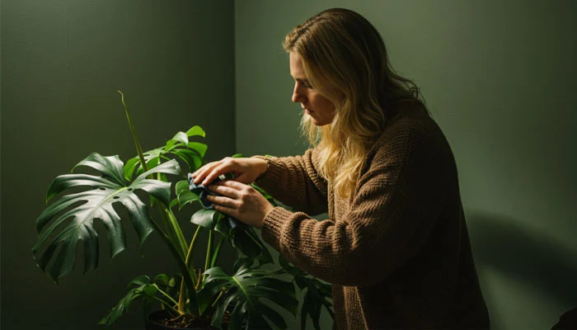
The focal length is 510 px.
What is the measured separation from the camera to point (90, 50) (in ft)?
5.89

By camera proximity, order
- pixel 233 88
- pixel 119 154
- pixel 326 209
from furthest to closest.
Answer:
pixel 233 88
pixel 119 154
pixel 326 209

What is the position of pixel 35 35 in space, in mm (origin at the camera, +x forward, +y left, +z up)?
(1666, 823, 420)

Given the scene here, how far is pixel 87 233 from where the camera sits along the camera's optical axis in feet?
3.78

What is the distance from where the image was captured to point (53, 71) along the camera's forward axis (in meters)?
1.71

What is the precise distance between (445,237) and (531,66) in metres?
0.64

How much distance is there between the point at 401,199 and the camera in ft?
3.43

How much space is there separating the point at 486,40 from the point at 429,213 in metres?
0.73

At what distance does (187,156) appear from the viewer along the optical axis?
1562mm

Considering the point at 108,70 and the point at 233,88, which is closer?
the point at 108,70

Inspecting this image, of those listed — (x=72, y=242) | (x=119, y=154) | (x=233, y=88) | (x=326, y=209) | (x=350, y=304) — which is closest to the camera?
(x=72, y=242)

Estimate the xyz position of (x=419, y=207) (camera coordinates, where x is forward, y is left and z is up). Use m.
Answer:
(1.06, -0.27, -0.09)

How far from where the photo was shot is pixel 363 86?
1.18 meters

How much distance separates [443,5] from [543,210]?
70cm

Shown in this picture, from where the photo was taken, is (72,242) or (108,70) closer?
(72,242)

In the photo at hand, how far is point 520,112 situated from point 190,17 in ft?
4.41

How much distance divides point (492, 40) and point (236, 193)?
2.97 feet

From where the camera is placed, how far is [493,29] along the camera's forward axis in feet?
5.01

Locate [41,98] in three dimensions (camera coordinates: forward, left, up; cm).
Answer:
(168, 81, 22)

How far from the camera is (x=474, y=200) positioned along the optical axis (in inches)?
62.7

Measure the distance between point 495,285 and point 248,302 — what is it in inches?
30.1

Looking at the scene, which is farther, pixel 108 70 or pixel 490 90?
pixel 108 70

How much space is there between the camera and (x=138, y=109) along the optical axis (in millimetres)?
1958
